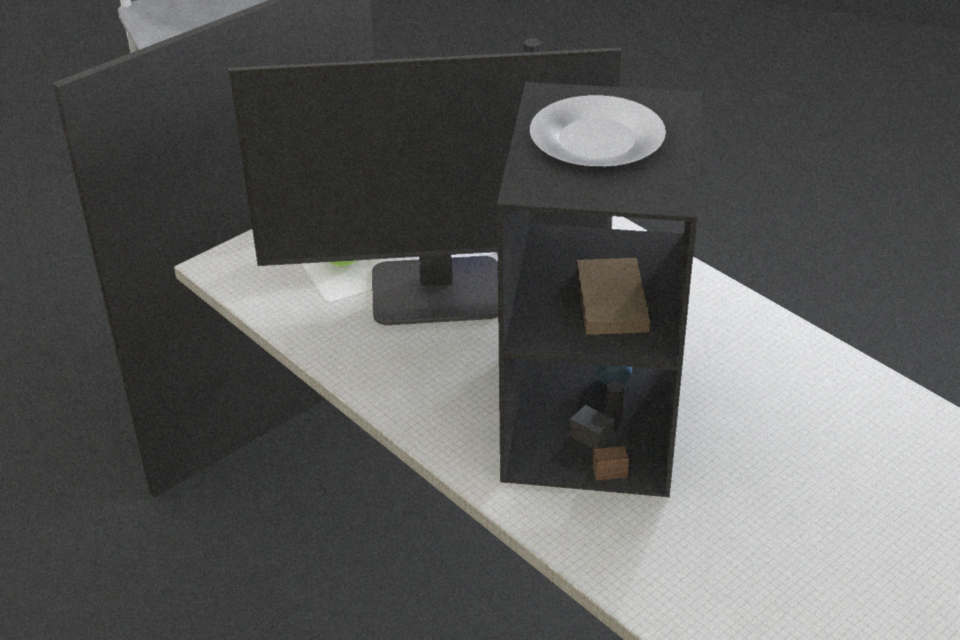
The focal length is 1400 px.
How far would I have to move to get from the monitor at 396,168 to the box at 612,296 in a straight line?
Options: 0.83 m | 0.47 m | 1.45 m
0.47 m
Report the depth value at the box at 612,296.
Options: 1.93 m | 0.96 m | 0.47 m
1.93 m
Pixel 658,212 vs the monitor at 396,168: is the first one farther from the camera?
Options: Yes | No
No
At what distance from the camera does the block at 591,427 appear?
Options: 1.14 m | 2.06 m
2.06 m
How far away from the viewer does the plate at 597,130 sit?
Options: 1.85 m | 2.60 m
1.85 m
